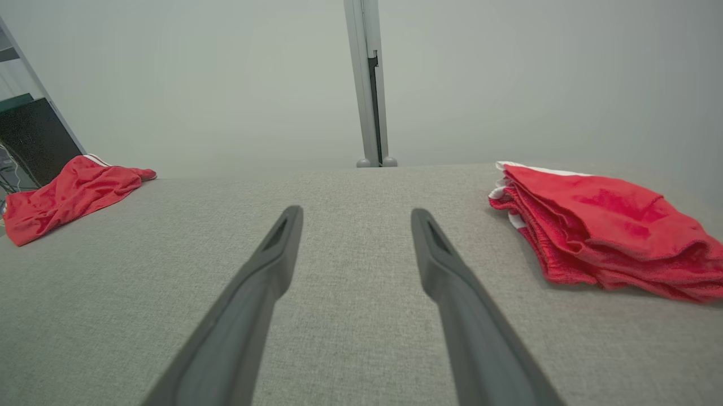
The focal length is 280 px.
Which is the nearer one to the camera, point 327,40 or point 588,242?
point 588,242

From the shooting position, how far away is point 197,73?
0.687 metres

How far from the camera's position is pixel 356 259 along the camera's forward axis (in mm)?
262

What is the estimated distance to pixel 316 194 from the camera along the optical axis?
0.382 metres

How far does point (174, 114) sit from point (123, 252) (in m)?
0.587

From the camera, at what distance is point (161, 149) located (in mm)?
848

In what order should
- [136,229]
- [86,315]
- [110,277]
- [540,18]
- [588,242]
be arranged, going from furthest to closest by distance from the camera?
[540,18] > [136,229] > [110,277] > [86,315] > [588,242]

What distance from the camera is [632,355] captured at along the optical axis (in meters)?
0.167

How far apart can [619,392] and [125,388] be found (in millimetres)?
331

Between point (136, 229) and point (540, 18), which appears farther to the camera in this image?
point (540, 18)

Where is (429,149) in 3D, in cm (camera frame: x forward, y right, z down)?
(69.5, 17.5, -12.5)

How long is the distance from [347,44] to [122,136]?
2.551 ft

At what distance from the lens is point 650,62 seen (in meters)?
0.504

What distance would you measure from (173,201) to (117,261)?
13.6cm

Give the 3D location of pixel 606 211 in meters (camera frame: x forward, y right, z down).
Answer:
(0.217, 0.199, 0.010)

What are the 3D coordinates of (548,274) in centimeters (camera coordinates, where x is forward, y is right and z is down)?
(20.6, 14.3, 5.7)

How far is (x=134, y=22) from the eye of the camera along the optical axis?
2.107ft

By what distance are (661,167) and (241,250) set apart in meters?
0.884

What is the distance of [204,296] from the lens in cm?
25.0

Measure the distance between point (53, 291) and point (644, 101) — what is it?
39.54 inches

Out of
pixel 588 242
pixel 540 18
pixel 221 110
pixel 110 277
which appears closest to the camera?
pixel 588 242

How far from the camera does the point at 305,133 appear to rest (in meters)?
0.725

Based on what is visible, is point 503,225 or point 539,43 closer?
point 503,225
